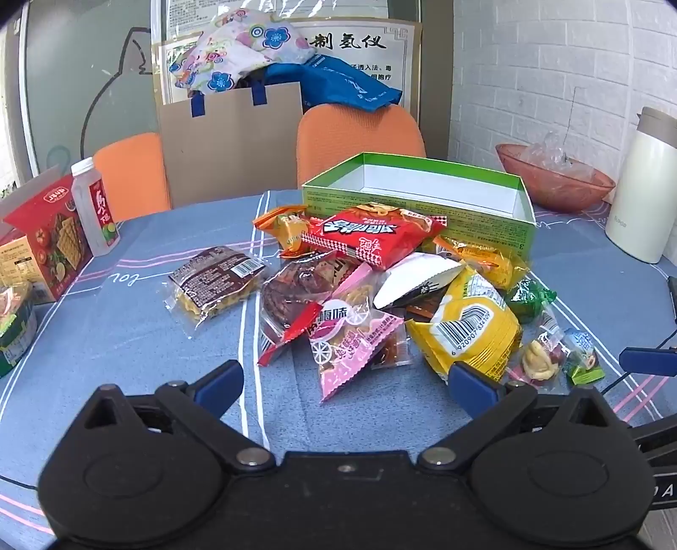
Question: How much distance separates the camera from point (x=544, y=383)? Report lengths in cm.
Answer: 19.9 cm.

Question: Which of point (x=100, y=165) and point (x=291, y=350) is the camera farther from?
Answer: Point (x=100, y=165).

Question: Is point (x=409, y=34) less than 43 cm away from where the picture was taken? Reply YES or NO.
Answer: NO.

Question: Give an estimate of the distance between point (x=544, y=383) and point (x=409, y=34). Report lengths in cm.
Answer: 117.8 cm.

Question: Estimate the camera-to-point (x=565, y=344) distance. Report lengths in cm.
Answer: 19.8 cm.

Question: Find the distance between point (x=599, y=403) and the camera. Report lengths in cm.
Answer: 6.7 cm.

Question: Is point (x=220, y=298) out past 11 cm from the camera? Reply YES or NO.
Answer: YES.

